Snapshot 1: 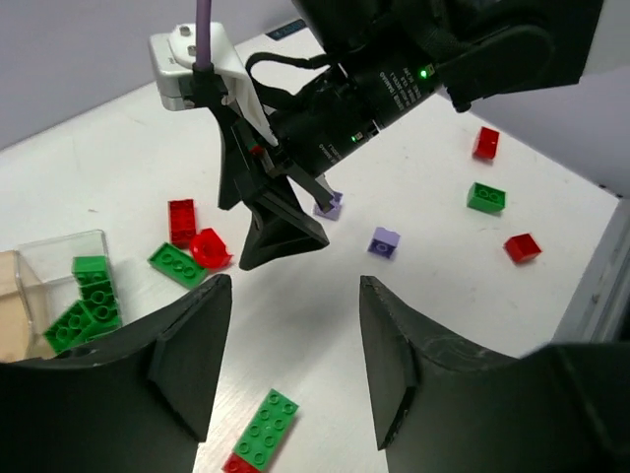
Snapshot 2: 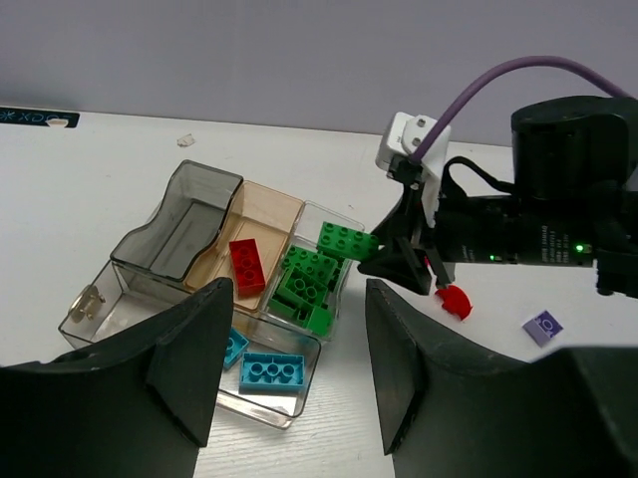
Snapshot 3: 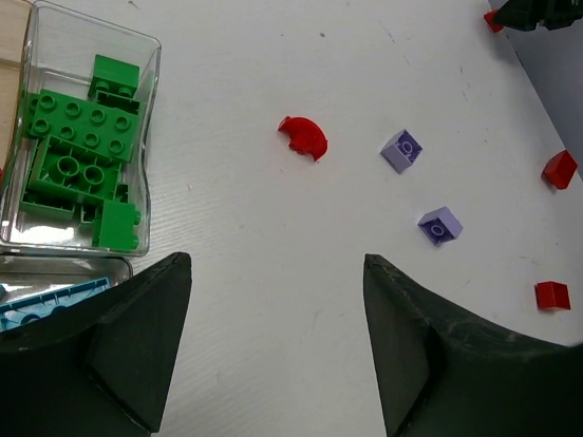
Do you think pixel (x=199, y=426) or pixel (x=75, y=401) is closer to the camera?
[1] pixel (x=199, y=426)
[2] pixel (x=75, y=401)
2
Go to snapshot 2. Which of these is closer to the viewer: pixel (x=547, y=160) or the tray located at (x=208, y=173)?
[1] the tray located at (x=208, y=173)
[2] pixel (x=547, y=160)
2
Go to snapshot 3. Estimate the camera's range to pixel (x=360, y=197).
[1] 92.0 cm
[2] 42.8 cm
2
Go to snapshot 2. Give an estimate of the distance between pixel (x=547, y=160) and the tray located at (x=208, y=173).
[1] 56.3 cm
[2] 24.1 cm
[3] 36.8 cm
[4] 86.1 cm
3
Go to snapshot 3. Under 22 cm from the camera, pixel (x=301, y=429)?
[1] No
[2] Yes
1
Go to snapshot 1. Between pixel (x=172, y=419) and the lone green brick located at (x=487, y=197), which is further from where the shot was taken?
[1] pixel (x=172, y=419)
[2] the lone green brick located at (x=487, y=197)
2
